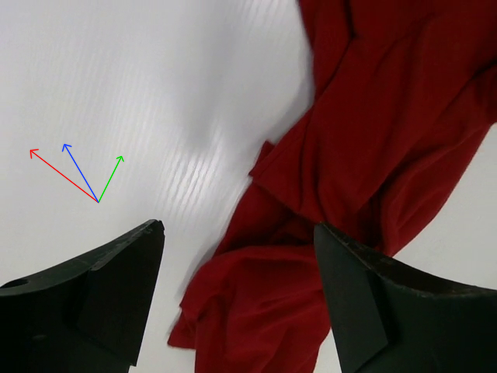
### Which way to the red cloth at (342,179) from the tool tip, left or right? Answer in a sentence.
It's right for the red cloth at (342,179).

